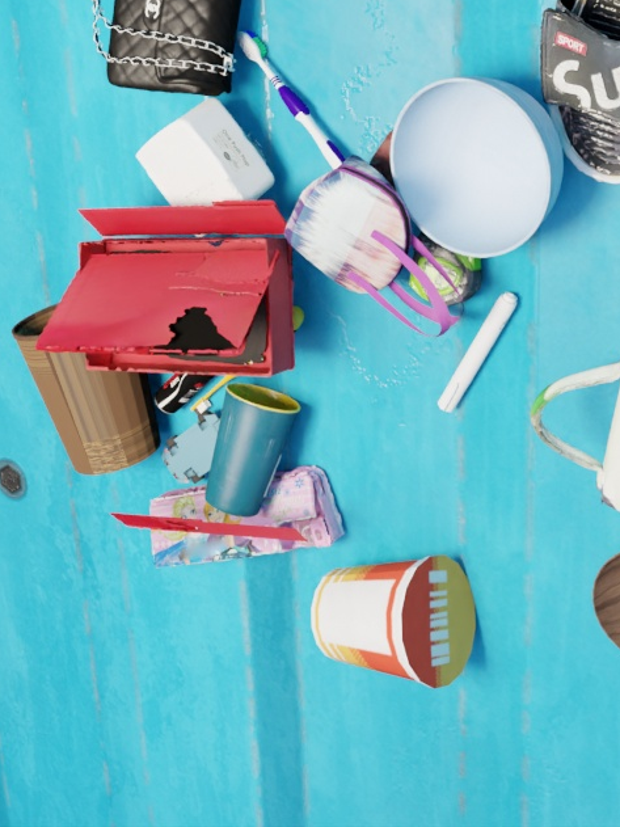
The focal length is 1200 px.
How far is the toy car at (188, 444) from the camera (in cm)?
129.9
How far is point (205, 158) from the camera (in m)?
1.111
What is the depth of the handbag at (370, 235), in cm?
105.8
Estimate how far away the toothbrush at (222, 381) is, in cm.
123.7
